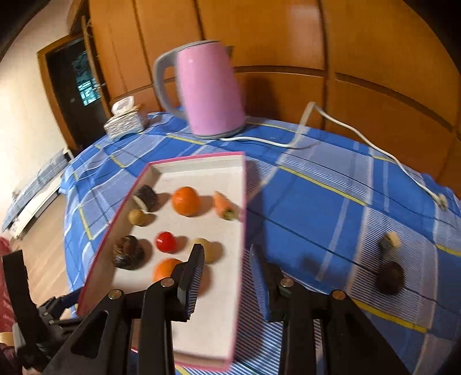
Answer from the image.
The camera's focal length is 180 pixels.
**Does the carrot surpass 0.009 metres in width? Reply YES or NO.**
YES

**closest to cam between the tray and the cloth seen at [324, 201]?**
the tray

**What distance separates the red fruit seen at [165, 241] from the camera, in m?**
about 0.196 metres

